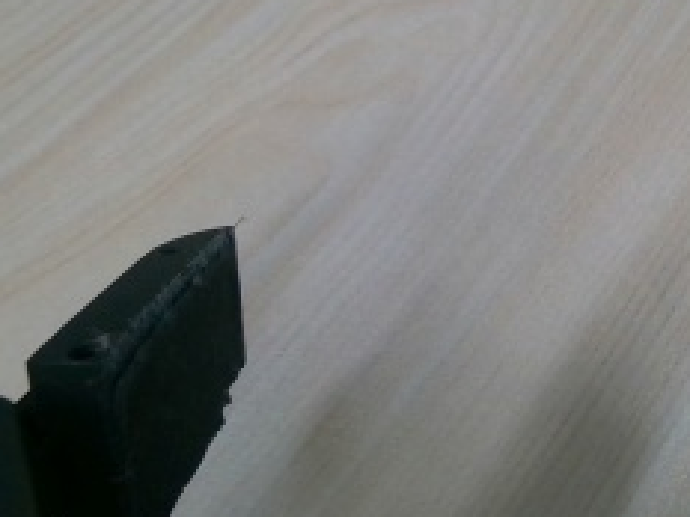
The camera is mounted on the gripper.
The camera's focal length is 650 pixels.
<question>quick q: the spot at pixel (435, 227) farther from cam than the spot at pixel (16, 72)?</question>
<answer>no</answer>
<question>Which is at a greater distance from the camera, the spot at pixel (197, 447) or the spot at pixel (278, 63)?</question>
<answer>the spot at pixel (278, 63)</answer>
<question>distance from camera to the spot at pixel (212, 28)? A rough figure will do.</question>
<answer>roughly 7 in</answer>
